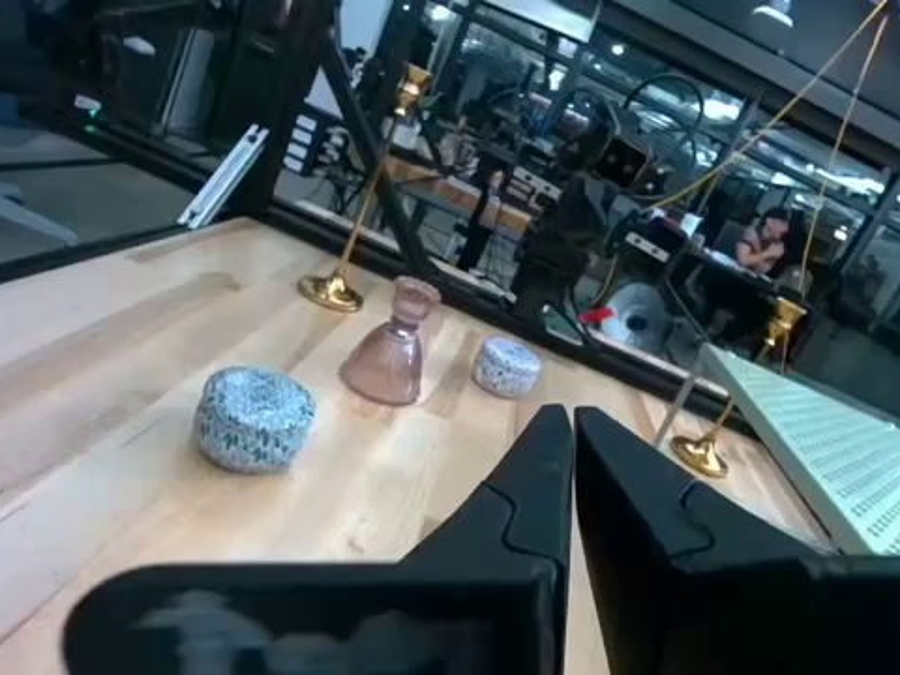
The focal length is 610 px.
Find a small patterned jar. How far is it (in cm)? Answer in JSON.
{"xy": [255, 411], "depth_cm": 33.3}
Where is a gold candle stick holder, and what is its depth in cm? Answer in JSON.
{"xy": [330, 291], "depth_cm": 62.3}
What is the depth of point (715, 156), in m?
3.40
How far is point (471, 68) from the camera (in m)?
3.25
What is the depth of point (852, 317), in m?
3.52
